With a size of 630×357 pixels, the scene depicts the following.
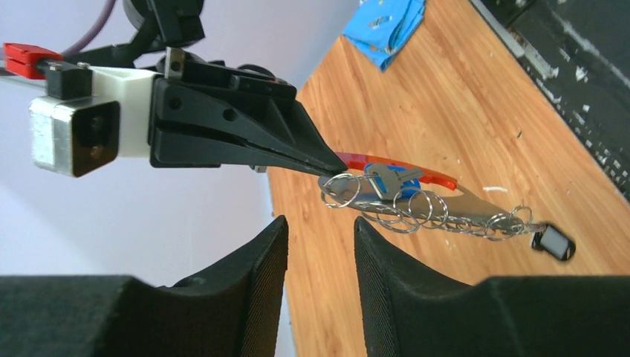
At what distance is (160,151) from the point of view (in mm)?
203

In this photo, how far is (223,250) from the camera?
847 mm

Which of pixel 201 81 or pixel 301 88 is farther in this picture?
pixel 301 88

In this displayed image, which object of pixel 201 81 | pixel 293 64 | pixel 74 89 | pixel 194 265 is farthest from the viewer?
pixel 293 64

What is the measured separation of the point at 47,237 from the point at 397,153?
2.391 feet

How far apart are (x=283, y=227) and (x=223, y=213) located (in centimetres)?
82.3

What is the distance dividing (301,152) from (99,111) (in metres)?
0.120

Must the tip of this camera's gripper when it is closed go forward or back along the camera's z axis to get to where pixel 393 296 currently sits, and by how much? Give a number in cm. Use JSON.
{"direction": "back", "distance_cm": 8.1}

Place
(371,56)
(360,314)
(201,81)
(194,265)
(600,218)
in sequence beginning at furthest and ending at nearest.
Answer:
(194,265), (371,56), (360,314), (600,218), (201,81)

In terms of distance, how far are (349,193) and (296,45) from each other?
78.5 centimetres

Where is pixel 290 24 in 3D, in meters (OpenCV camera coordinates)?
(-0.076, -0.400, 0.815)

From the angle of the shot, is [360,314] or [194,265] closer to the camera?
[360,314]

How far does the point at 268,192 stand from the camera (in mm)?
1032

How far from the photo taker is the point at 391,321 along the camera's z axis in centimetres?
6.9

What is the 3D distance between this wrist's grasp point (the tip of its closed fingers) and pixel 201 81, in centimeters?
13.8

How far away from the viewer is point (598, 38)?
369 mm

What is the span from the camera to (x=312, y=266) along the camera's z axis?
0.771 m

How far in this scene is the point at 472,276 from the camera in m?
0.453

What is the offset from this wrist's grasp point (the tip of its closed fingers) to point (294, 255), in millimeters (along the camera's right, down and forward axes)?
(-68, 174, 692)

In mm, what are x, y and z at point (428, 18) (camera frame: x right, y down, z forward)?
(198, -299, 584)

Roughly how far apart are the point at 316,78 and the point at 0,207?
0.753 metres

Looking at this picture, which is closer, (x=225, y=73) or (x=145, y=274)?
(x=225, y=73)

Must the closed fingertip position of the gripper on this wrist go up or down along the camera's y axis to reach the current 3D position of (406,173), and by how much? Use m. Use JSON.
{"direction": "up", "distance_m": 0.024}

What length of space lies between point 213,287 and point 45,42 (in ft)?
3.128

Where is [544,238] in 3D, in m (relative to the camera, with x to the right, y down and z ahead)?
(0.270, 0.068, 0.384)

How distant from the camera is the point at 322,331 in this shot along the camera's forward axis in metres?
0.705

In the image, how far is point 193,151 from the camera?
20.8 centimetres
